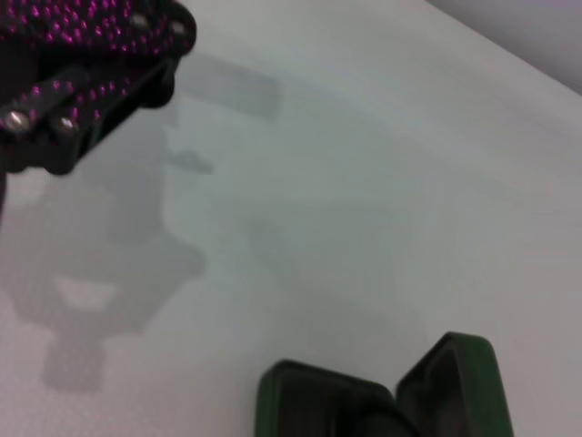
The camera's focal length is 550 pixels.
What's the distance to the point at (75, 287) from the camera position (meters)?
0.267

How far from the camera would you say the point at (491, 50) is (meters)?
0.662

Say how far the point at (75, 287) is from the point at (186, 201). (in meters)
0.084

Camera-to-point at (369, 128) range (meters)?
0.457

